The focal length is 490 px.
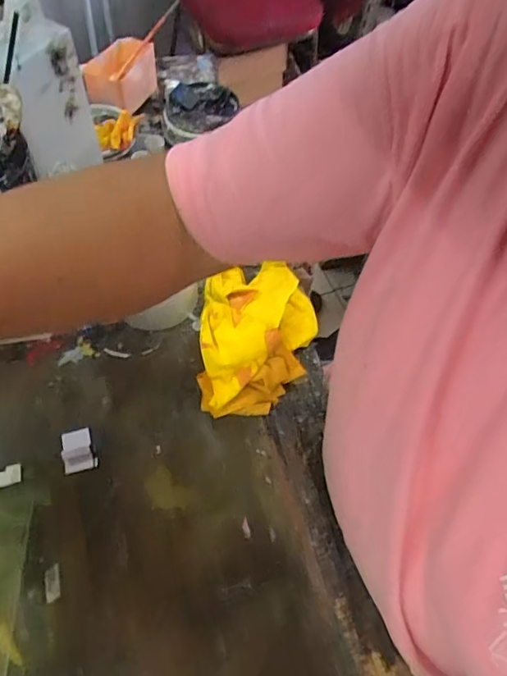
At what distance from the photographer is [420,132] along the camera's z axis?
0.248 m

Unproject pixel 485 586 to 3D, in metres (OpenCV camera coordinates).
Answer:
(0.123, 0.131, 0.258)

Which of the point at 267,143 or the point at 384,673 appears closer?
the point at 267,143

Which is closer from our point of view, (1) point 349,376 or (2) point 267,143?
(2) point 267,143

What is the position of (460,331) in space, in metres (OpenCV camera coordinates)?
(0.110, -0.003, 0.260)

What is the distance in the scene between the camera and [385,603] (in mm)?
403

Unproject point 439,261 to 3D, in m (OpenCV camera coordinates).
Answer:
(0.101, -0.042, 0.265)

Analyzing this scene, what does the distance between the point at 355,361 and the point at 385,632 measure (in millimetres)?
256

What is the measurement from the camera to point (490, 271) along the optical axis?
0.242 meters

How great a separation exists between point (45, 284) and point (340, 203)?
17.1 centimetres

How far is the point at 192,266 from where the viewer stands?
0.313 metres

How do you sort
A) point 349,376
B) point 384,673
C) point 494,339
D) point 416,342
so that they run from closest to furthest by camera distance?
point 494,339 → point 416,342 → point 349,376 → point 384,673

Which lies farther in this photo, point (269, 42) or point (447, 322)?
point (269, 42)

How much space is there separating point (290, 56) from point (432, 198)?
71.02 inches

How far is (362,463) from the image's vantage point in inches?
14.37

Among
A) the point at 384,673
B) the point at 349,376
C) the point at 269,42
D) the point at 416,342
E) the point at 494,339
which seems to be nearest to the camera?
the point at 494,339

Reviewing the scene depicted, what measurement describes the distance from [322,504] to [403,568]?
0.135 meters

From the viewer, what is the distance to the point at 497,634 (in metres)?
0.250

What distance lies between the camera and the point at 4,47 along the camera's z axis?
16.71 inches

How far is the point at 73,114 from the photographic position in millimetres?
526

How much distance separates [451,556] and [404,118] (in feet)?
0.794

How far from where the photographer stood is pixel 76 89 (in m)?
0.511

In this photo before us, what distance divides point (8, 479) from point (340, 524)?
32.0cm
